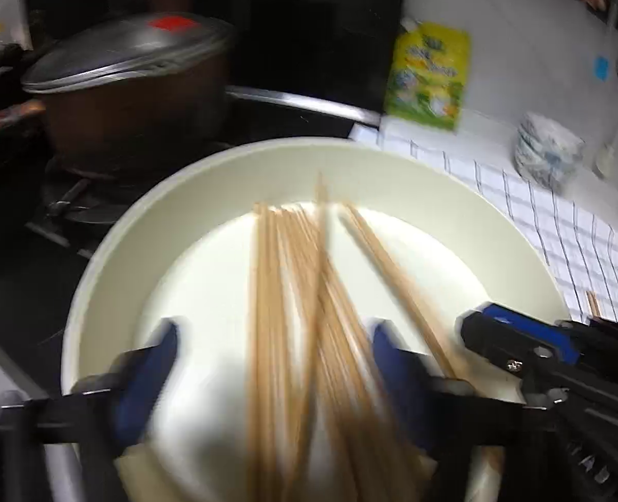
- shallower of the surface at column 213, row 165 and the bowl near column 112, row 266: the bowl near column 112, row 266
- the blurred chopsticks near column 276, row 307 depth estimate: 19.5 cm
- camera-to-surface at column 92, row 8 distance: 37.4 cm
